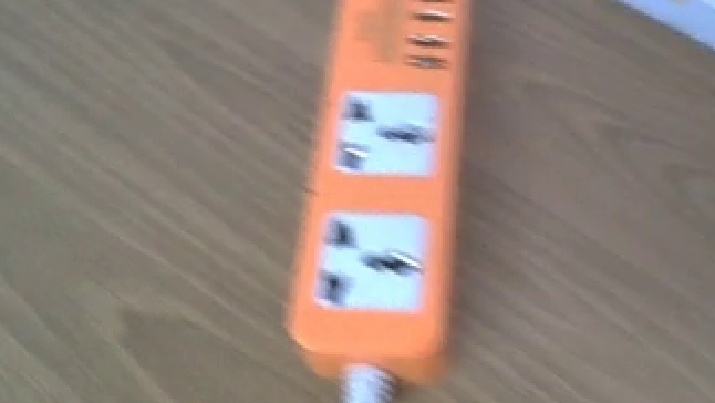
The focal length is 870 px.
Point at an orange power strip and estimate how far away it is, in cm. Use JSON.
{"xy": [370, 302], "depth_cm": 27.5}
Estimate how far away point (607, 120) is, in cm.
34.5
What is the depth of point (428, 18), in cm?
33.2
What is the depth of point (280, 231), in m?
0.33
